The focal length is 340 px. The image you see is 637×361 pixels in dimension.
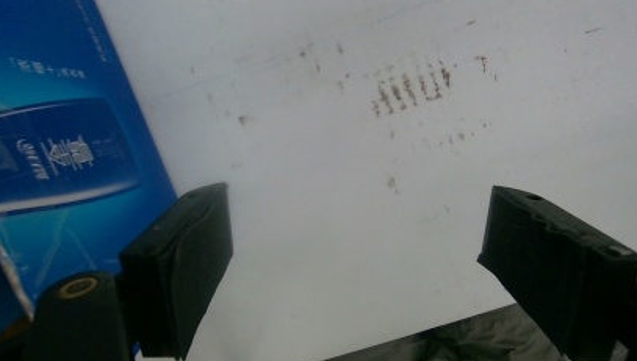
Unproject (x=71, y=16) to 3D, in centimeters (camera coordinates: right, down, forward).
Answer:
(-17.1, -11.4, 23.6)

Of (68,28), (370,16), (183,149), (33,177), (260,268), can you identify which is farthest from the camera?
(260,268)

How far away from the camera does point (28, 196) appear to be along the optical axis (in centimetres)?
16.2

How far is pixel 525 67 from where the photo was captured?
29.0 centimetres

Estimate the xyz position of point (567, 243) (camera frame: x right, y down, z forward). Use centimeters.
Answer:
(5.1, 1.3, 6.9)

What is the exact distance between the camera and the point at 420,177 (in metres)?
0.310

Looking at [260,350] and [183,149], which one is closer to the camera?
[183,149]

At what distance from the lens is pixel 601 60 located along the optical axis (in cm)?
29.0

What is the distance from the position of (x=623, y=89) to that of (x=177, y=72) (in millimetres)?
390

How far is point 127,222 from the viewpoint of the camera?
229 millimetres

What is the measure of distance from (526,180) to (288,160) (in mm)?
222

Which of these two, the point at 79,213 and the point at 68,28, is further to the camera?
the point at 68,28

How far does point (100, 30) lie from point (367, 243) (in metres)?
0.287

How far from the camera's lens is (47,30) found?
209 millimetres

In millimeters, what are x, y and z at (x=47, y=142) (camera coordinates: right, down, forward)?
(-144, -20, 182)

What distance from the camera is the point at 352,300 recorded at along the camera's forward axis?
0.337 meters

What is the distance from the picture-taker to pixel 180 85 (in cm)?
28.9

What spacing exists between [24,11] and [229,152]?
6.17 inches

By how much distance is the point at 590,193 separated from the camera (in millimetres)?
316

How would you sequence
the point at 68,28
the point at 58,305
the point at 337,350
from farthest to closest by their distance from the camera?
1. the point at 337,350
2. the point at 68,28
3. the point at 58,305

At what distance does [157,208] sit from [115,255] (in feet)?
0.219

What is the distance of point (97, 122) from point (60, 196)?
0.069m

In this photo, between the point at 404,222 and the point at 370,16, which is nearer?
the point at 370,16
